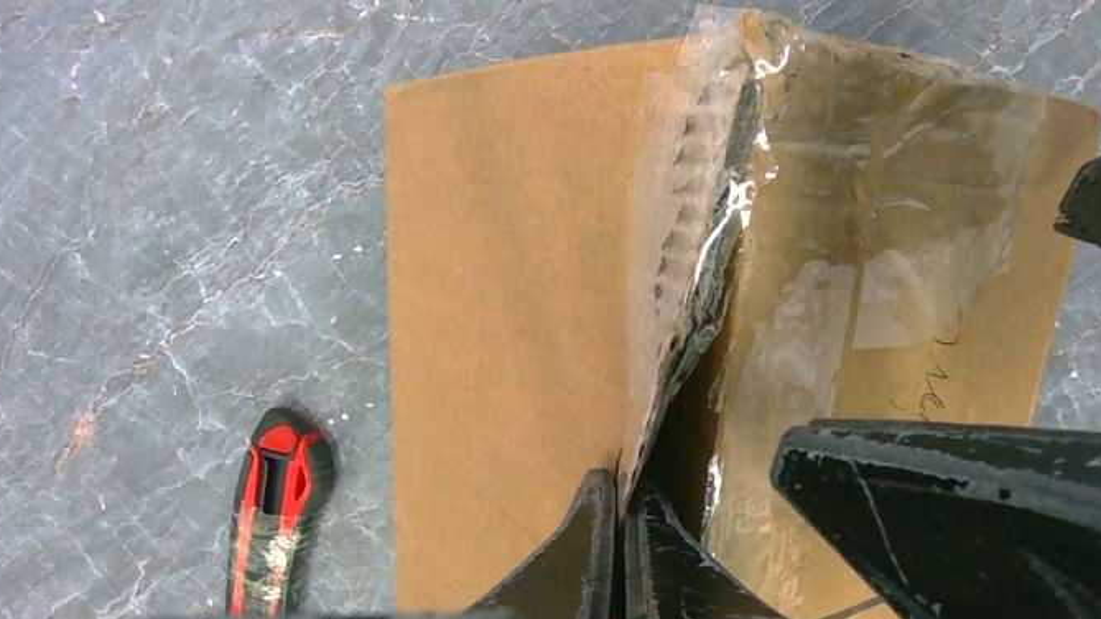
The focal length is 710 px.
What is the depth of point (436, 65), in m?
0.307
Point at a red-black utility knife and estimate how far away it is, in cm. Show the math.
Position in the image: (288, 465)
Endpoints: (235, 505), (310, 527)
Size in pixels = sqrt((310 - 235)^2 + (527 - 505)^2) = 78 px
Actual size ≈ 3.5 cm
Depth = focal length * actual size / size in pixels = 710 * 3.5 / 78 = 31.9 cm
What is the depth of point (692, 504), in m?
0.120
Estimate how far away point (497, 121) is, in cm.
15.5
